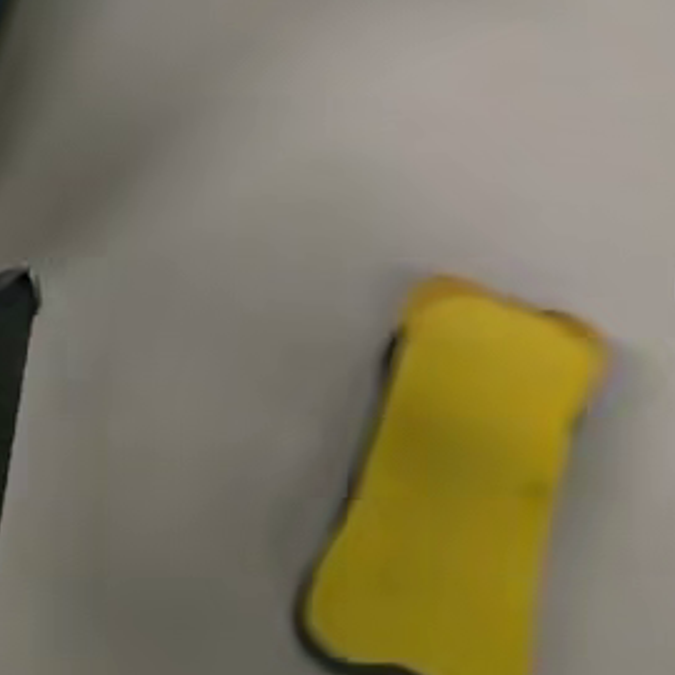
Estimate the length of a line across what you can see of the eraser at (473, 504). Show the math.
True size: about 3.2 cm
Edges: (359, 463), (549, 531)
Size in the image = sqrt((549 - 359)^2 + (531 - 463)^2) = 202 px
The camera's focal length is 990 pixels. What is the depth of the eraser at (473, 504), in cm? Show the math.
Distance from the camera = focal length * true size / size in the image = 990 * 3.2 / 202 = 15.7 cm
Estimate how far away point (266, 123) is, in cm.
21.1
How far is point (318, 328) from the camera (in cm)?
19.1
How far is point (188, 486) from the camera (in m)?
0.176
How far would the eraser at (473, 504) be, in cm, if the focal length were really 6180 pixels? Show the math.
Distance from the camera = focal length * true size / size in the image = 6180 * 3.2 / 202 = 97.9 cm
